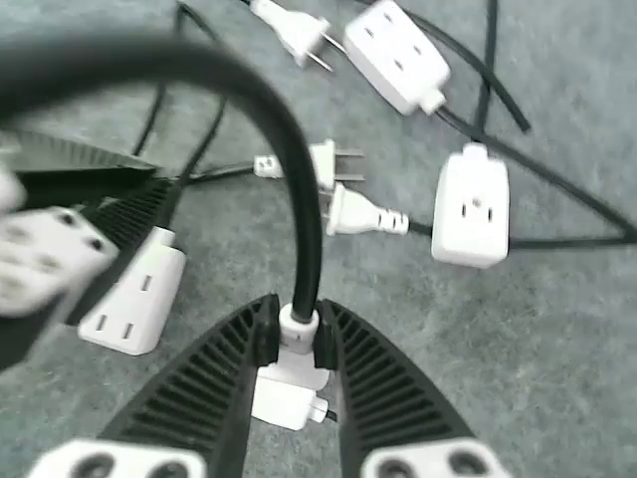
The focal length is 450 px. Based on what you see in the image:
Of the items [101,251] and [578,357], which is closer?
[101,251]

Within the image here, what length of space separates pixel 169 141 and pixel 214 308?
8.7 centimetres

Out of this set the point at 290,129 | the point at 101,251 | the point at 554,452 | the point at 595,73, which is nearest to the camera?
the point at 290,129

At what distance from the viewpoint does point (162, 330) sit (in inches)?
8.33

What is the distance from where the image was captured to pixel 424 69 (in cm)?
21.6

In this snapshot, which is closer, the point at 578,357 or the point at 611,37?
the point at 578,357

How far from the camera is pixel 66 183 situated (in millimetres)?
150

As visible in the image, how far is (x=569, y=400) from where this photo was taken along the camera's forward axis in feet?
0.700

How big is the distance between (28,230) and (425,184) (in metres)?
0.172

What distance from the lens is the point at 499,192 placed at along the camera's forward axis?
0.679 feet

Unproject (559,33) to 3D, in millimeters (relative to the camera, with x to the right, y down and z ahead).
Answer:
(124, -111, 242)

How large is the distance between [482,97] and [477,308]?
108mm

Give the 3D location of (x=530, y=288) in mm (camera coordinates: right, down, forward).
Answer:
(99, 24, 221)

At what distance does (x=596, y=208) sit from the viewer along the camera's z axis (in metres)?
0.219

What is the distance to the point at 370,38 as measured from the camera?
0.714 ft

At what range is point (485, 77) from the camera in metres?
0.232

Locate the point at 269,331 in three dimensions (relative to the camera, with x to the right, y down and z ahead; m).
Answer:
(-0.015, 0.022, 0.109)

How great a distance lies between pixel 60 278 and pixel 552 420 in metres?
0.213

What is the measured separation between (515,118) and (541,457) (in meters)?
0.166

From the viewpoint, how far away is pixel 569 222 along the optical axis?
0.226 meters

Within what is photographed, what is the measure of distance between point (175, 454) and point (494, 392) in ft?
0.586

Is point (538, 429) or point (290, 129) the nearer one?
point (290, 129)

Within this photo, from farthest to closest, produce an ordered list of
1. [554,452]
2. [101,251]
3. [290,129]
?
[554,452] → [101,251] → [290,129]
